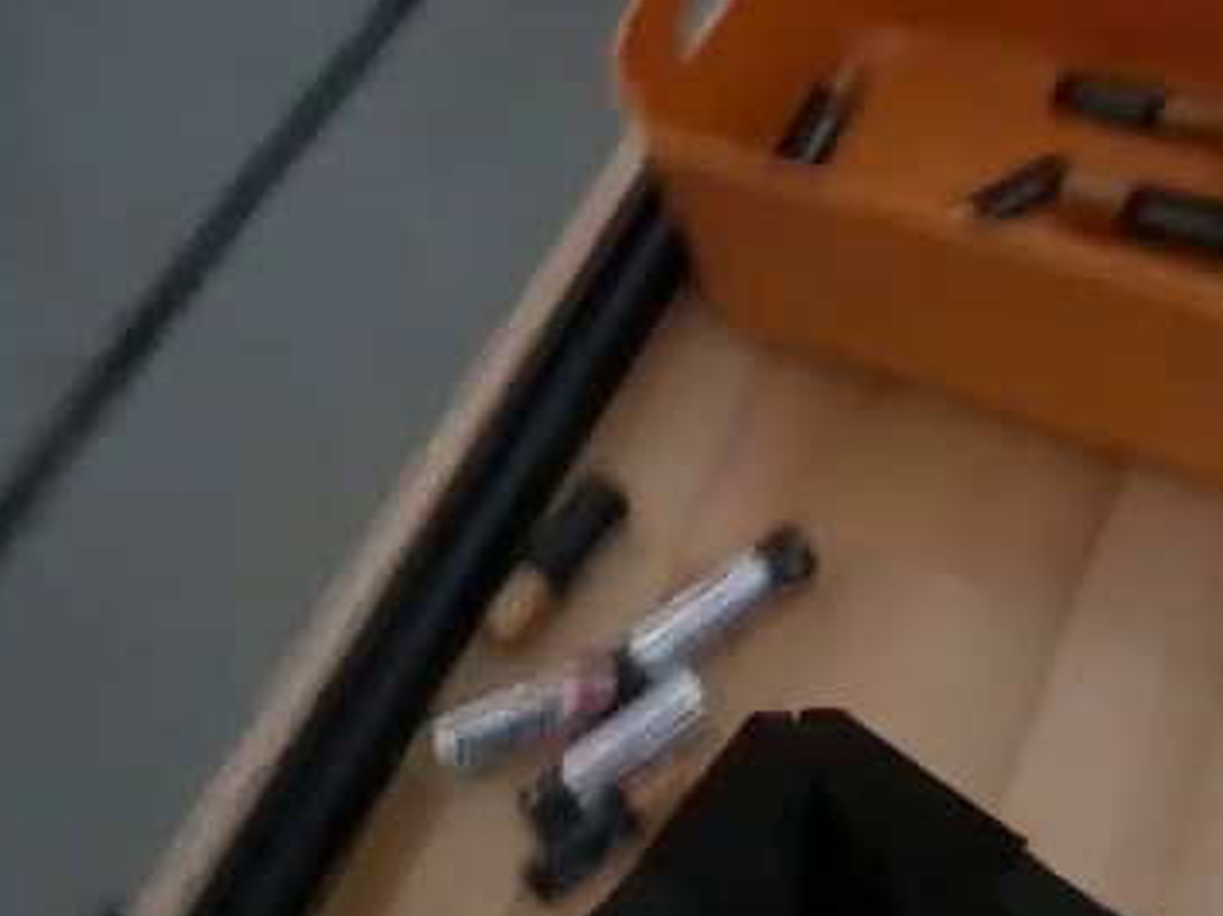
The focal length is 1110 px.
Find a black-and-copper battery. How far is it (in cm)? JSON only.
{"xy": [585, 521], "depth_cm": 27.6}
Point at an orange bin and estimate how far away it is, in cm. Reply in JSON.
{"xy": [1139, 350], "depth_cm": 22.1}
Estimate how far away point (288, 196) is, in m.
1.528
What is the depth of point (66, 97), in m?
1.689
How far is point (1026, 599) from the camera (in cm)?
26.1
